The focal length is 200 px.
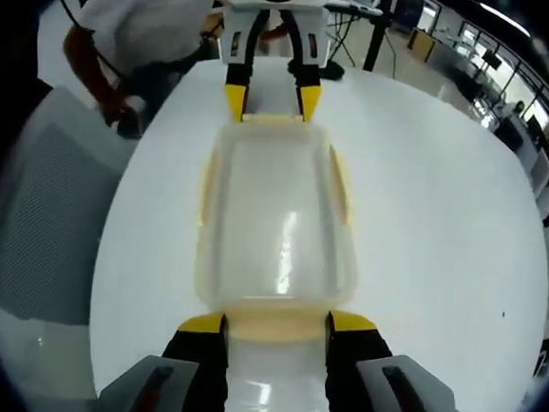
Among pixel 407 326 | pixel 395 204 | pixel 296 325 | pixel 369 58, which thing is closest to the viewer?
pixel 296 325

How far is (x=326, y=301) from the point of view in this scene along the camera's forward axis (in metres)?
0.149

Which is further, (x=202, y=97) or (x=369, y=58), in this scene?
(x=369, y=58)

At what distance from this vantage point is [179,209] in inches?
7.43

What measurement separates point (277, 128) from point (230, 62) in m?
0.091

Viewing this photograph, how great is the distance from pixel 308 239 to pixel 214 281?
9.0 centimetres

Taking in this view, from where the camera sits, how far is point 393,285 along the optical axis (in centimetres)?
15.7

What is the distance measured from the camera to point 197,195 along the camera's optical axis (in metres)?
0.196

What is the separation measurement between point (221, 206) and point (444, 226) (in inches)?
10.39

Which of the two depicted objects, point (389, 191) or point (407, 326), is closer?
point (407, 326)

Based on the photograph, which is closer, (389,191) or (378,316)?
(378,316)

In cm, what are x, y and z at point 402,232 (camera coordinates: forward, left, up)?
(18.1, -13.5, -2.6)

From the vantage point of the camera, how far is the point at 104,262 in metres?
0.161

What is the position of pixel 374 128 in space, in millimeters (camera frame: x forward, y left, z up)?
(246, -141, 112)

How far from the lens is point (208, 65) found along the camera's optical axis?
0.331 m

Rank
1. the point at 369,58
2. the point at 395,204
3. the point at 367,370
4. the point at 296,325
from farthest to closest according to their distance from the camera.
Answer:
the point at 369,58, the point at 395,204, the point at 296,325, the point at 367,370

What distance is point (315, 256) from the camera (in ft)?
0.555

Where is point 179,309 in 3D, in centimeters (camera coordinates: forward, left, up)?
(14.8, 8.6, -9.1)

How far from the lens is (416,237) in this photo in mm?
178

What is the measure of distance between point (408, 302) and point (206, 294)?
0.192 metres

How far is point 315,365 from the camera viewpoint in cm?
12.9

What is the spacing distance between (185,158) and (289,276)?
17.4 centimetres

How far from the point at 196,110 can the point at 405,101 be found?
377 mm
